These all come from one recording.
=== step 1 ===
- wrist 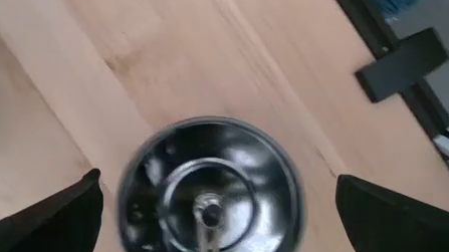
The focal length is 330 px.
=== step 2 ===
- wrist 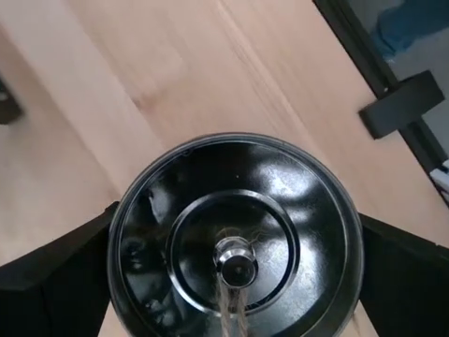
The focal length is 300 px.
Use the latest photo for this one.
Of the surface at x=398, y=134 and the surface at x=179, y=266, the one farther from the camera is the surface at x=398, y=134.
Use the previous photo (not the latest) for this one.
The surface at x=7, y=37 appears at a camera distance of two hundred millimetres.
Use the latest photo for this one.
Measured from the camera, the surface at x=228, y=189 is eighty-one millimetres away.
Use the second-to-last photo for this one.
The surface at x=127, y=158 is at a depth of two hundred seven millimetres.
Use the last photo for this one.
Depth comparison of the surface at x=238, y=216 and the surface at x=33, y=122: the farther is the surface at x=33, y=122.
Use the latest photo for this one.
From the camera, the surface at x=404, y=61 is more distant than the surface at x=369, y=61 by eight hundred seventy-nine millimetres.
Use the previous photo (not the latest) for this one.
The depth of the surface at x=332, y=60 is two hundred twenty-eight millimetres.
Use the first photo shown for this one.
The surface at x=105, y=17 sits two hundred nine millimetres from the camera.
